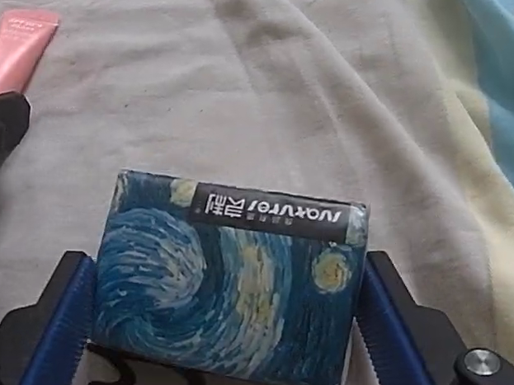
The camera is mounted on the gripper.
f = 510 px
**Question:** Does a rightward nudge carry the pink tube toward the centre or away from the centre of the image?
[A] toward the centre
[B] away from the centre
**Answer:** A

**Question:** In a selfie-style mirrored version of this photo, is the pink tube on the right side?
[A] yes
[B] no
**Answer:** A

